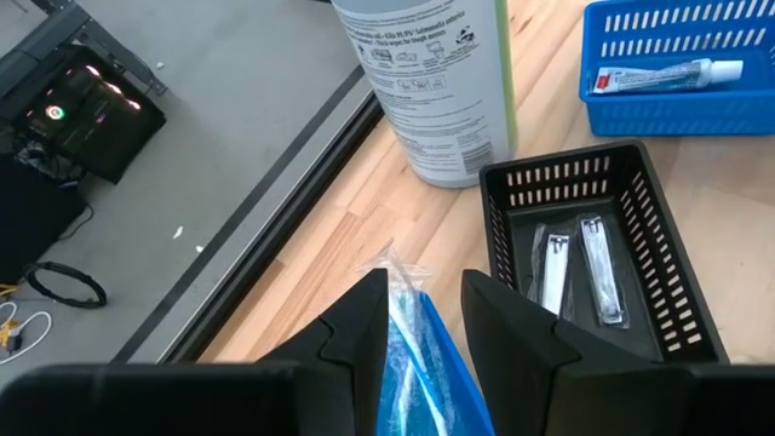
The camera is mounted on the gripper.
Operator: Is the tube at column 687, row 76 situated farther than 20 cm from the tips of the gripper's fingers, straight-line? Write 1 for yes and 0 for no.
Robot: 1
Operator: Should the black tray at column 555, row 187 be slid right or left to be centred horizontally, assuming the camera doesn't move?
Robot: left
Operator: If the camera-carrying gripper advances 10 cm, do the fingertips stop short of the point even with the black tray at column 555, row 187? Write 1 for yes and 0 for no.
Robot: 1
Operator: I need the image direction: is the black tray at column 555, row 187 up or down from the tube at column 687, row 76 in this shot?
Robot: down
